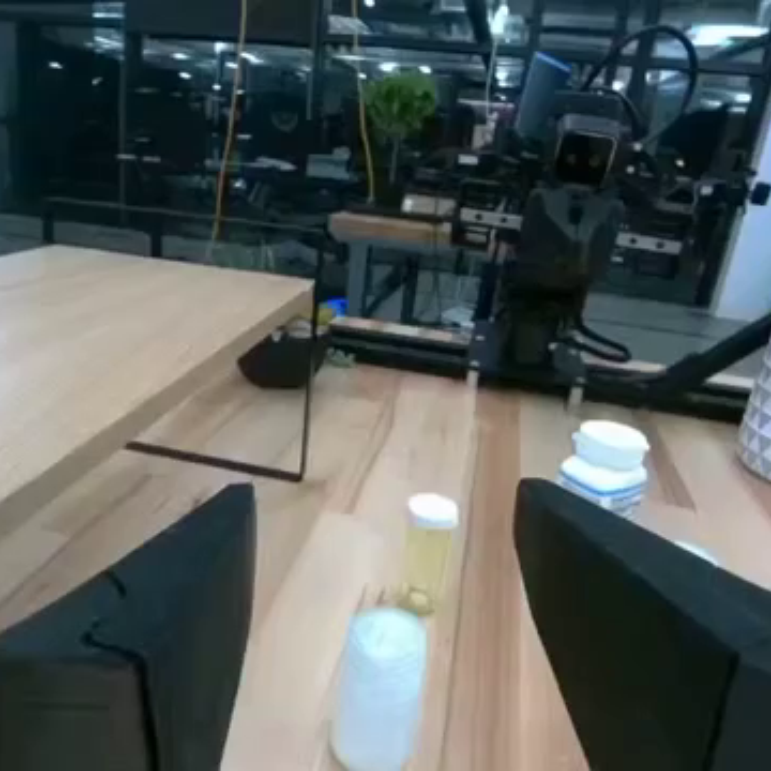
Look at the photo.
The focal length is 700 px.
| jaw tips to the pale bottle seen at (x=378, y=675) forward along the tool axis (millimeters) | 113 |
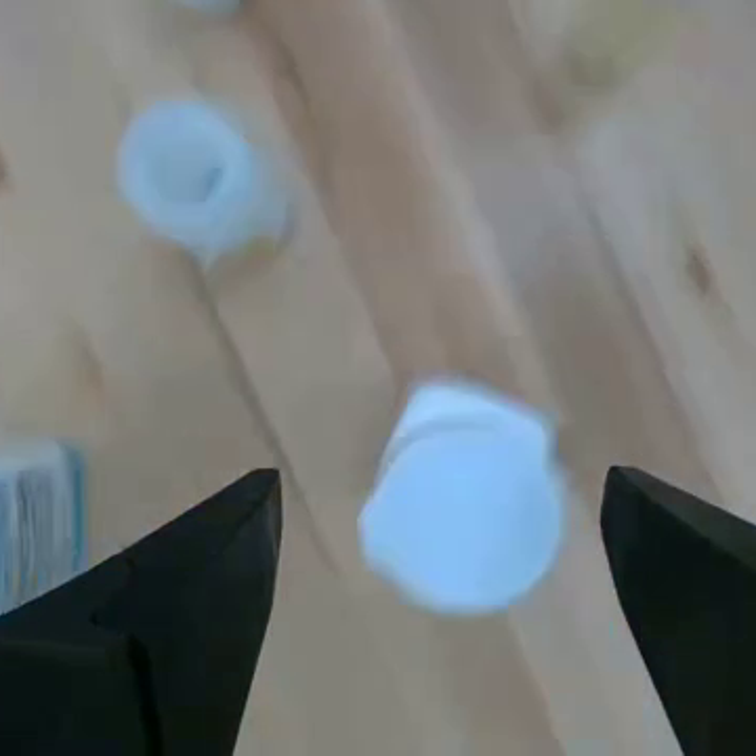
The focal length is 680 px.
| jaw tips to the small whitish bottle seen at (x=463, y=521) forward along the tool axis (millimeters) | 24 |
